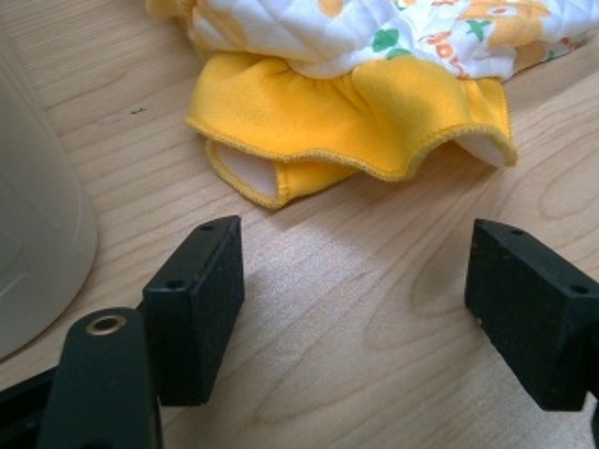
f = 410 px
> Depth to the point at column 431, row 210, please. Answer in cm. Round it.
about 12 cm
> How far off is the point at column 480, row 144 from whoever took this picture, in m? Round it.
about 0.10 m
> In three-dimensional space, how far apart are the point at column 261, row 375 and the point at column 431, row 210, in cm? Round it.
about 7 cm
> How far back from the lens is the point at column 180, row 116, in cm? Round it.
about 14 cm
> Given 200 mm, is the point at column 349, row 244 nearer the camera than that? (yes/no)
yes
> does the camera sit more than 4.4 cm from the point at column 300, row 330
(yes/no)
yes
